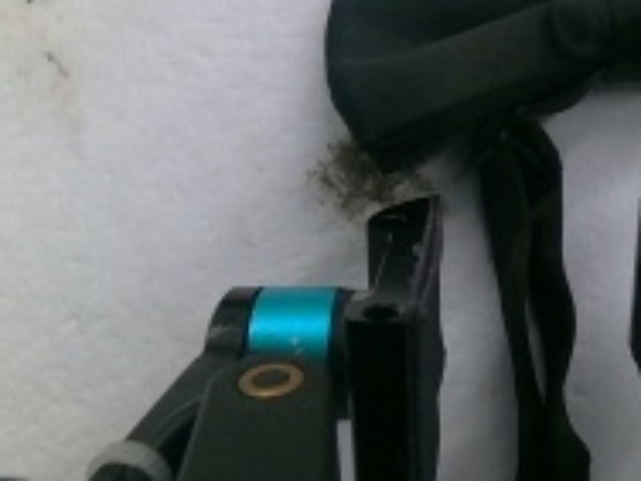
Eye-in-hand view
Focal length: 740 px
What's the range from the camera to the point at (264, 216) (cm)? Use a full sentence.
Relative to the camera, the point at (264, 216) sits at a depth of 13.2 cm.
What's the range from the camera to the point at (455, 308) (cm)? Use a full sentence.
Relative to the camera, the point at (455, 308) sits at a depth of 12.2 cm.
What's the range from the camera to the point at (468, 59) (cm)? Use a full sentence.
Relative to the camera, the point at (468, 59) sits at a depth of 11.0 cm.
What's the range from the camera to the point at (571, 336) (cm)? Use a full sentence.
Relative to the camera, the point at (571, 336) sits at a depth of 11.4 cm.
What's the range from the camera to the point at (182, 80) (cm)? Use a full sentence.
Relative to the camera, the point at (182, 80) sits at a depth of 14.2 cm.
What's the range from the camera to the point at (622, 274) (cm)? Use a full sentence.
Relative to the camera, the point at (622, 274) sits at a depth of 11.7 cm.
